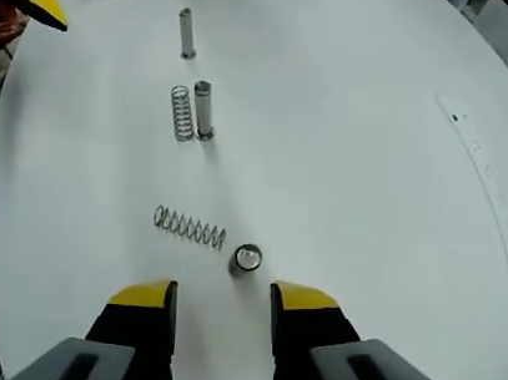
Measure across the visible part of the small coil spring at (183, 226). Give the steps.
Real size ≈ 5.5 cm
Edges: (153, 214), (222, 241)
Size in the image = sqrt((222 - 153)^2 + (241 - 214)^2) = 74 px
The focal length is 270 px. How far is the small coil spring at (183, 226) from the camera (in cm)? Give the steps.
Depth = focal length * real size / size in the image = 270 * 5.5 / 74 = 20.1 cm
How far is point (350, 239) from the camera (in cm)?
18.8
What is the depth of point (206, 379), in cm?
14.3
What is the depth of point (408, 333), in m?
0.149
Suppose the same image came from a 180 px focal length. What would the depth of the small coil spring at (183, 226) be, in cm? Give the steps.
Depth = focal length * real size / size in the image = 180 * 5.5 / 74 = 13.4 cm
